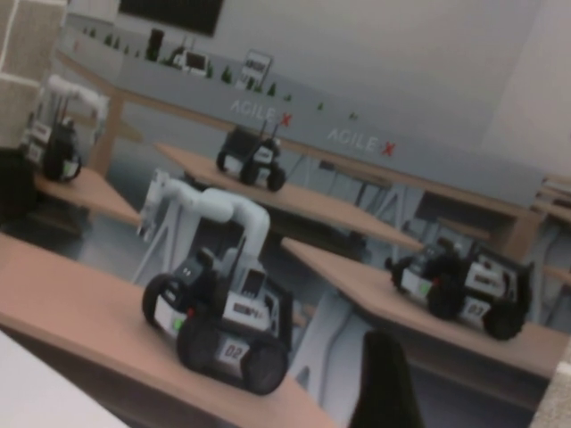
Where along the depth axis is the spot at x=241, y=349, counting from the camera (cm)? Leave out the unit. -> 18.6
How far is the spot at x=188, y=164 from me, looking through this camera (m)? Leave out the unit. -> 0.200
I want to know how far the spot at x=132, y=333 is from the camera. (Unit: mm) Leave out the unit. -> 203
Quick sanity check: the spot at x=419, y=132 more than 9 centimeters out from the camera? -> Yes.
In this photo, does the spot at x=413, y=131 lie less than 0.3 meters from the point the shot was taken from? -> Yes.
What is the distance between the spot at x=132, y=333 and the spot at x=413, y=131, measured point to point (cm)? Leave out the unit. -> 12.4
